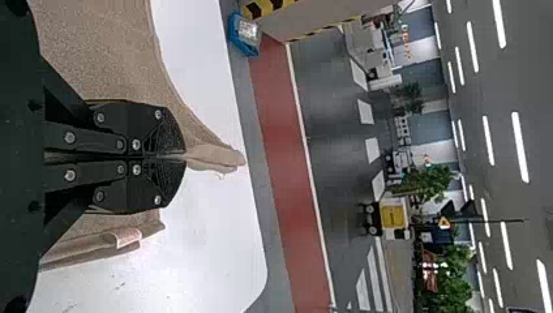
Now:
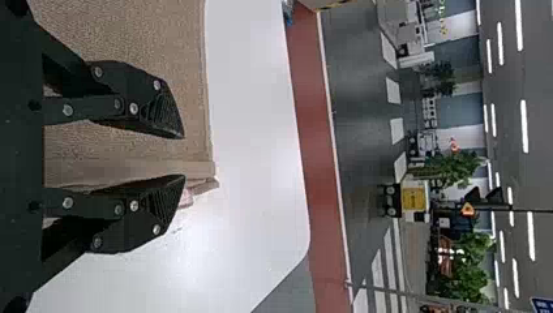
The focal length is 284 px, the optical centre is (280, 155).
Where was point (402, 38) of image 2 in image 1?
[370, 63]
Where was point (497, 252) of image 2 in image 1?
[478, 263]
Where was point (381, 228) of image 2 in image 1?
[363, 248]
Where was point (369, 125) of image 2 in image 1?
[344, 147]
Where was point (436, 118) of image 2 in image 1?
[409, 135]
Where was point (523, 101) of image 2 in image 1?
[485, 117]
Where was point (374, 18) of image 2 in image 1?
[343, 46]
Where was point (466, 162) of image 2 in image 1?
[440, 177]
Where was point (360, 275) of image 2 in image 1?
[345, 299]
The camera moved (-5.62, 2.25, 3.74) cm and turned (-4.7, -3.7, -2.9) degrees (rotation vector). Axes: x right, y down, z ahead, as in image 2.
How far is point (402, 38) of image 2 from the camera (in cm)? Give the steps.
Same point in image 1: (370, 63)
Lens distortion: small
With the camera's turn undone = (370, 63) rotated by (4.7, 3.7, 2.9) degrees = (399, 39)
Shift in x = 399 - 402 = -3 px, too small to triangulate
Depth by eye ≈ 742.9 cm
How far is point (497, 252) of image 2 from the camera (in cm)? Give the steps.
Same point in image 1: (478, 263)
Lens distortion: small
With the camera's turn undone = (478, 263) rotated by (4.7, 3.7, 2.9) degrees = (495, 252)
Shift in x = 495 - 497 = -2 px, too small to triangulate
Depth by eye ≈ 1066.9 cm
